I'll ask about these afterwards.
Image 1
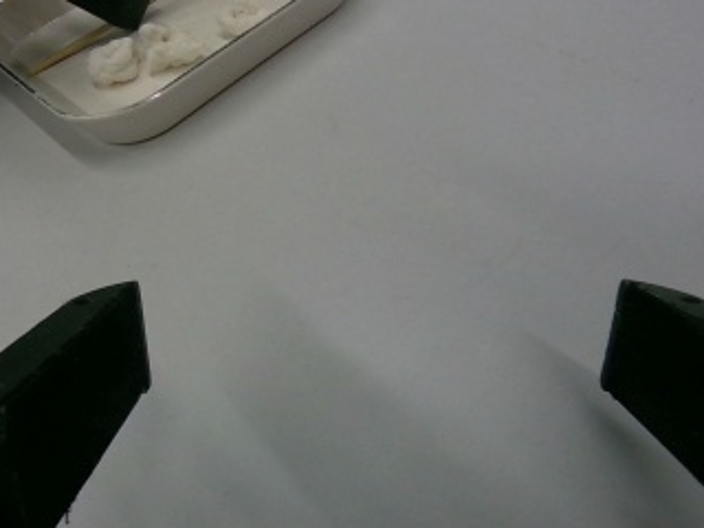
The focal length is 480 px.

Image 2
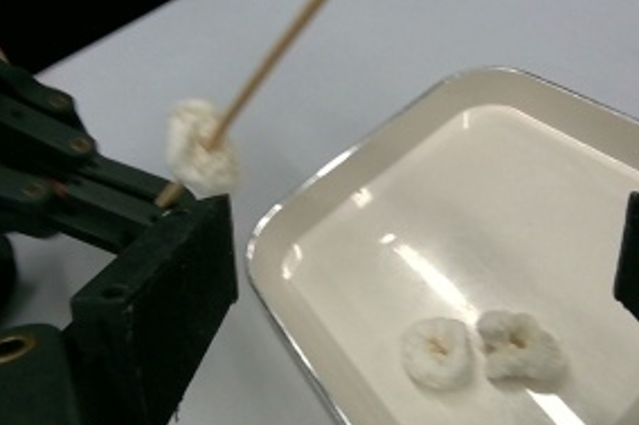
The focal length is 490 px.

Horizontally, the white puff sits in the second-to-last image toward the left.
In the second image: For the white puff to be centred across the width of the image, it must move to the left.
